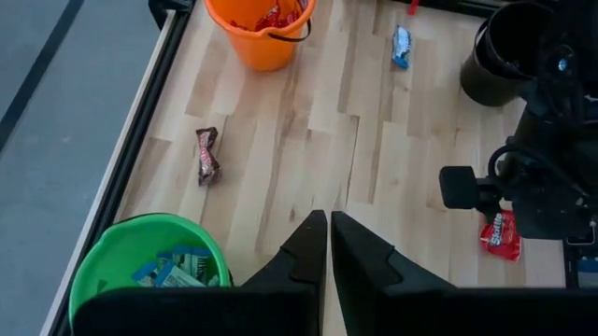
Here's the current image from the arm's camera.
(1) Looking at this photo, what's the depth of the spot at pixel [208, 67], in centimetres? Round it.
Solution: 56
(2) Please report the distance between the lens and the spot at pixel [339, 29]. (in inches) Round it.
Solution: 23
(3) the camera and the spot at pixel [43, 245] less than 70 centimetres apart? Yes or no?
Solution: no
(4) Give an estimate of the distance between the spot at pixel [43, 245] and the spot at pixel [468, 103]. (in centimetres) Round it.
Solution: 159
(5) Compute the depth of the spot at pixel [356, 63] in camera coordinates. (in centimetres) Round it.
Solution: 58
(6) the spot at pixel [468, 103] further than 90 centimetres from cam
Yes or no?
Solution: no
